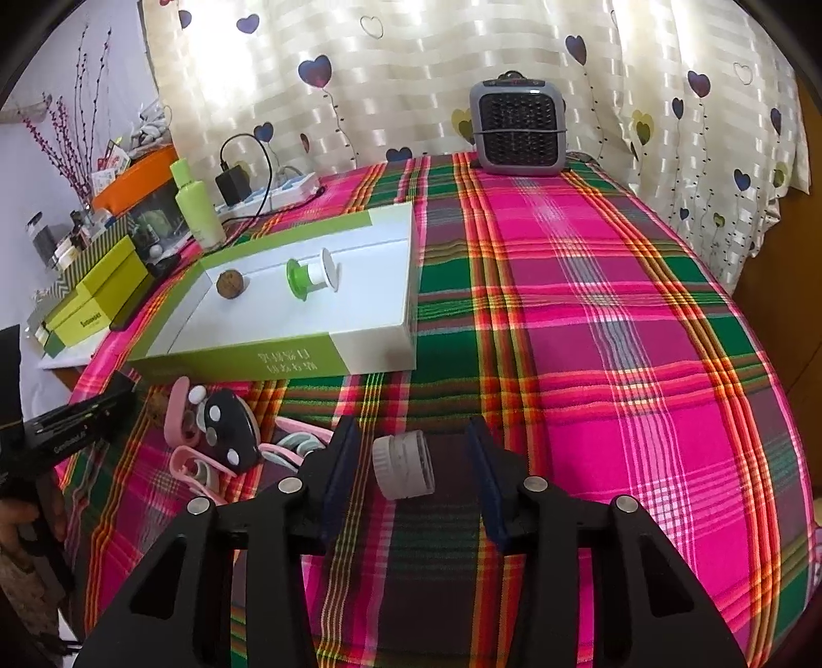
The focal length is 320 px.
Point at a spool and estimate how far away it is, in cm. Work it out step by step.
Pixel: (400, 458)
Edge pixels: (374, 471), (430, 460)
Apparent size = sqrt((430 - 374)^2 + (471 - 460)^2) = 57 px
Physical size: about 2.1 cm
Depth = focal length * physical size / apparent size = 320 * 2.1 / 57 = 11.8 cm
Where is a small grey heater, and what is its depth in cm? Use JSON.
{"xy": [518, 114], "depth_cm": 28.1}
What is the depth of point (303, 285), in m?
0.224
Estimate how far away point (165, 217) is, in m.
0.479
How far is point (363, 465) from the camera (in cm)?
13.8
